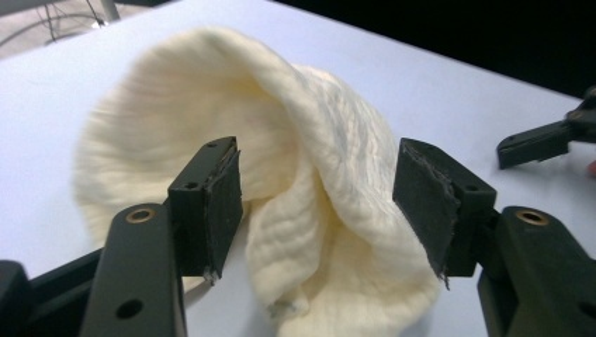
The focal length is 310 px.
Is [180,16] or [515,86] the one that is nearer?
[515,86]

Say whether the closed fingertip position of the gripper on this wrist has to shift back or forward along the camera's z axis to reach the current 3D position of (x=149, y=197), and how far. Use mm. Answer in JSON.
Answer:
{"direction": "forward", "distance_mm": 52}

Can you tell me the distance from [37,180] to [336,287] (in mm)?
191

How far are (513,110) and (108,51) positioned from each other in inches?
14.86

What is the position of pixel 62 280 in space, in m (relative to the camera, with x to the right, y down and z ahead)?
(-0.049, 0.023, 0.064)

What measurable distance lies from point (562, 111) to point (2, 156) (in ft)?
1.41

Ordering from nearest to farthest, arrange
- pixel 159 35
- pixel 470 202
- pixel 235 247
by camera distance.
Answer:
pixel 470 202
pixel 235 247
pixel 159 35

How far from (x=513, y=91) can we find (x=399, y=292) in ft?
0.82

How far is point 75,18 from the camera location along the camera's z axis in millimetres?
1777

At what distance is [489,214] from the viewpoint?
0.07 meters

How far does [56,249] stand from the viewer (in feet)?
0.52

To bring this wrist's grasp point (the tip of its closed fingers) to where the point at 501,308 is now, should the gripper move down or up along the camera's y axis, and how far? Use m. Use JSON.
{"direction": "down", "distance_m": 0.028}

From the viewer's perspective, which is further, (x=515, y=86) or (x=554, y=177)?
(x=515, y=86)

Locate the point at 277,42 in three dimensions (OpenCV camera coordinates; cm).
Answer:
(-2.2, -13.3, 32.2)

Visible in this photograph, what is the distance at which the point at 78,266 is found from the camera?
6.6 cm

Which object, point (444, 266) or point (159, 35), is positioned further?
point (159, 35)

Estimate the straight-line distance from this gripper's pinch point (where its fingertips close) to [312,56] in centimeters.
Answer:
22.3

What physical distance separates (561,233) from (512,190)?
0.523 ft

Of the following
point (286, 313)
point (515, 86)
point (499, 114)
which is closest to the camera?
point (286, 313)

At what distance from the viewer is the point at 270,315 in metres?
0.14

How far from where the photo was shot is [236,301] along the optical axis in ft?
0.47

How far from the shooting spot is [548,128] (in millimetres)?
193

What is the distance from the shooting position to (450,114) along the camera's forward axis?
252 millimetres

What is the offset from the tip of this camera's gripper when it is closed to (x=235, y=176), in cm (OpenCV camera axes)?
(-3.0, 0.1, -1.2)

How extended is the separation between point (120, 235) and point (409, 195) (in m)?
0.08

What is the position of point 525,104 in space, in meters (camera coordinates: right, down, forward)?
(0.200, -0.056, 0.266)

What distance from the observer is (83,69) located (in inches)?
10.73
